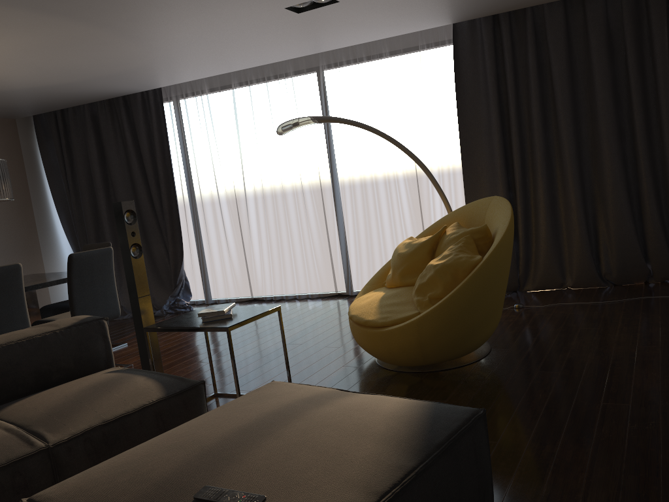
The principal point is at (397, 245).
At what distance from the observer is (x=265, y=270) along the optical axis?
663 cm

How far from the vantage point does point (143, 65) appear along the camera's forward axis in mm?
5169

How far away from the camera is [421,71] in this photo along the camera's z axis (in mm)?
5676

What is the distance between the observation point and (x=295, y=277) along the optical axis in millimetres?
6501

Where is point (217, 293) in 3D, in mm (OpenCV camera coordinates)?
(-2155, 579, 6861)

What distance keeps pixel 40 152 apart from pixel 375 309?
5840 millimetres

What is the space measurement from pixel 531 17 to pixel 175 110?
4.16 m

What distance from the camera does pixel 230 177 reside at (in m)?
6.60

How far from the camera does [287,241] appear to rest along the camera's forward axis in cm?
652

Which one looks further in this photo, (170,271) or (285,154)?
(170,271)

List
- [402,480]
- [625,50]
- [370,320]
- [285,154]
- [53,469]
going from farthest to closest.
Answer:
[285,154] > [625,50] > [370,320] > [53,469] > [402,480]

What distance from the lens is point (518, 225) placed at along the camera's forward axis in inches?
208

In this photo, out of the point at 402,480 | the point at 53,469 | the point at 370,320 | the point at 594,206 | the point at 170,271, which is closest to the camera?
the point at 402,480

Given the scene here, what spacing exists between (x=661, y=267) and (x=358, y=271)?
9.84 feet

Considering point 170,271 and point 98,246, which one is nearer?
point 98,246

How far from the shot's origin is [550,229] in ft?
17.1

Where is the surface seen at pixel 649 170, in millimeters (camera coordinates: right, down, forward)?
(2129, -628, 4853)

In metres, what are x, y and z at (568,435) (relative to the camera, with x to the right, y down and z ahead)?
(0.75, 0.83, 2.51)

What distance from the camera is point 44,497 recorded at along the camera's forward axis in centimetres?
170

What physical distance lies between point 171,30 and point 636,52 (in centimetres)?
367

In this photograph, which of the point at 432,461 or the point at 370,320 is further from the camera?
the point at 370,320

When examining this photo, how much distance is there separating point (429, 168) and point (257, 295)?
2.55 metres

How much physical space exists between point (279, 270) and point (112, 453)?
4.36m
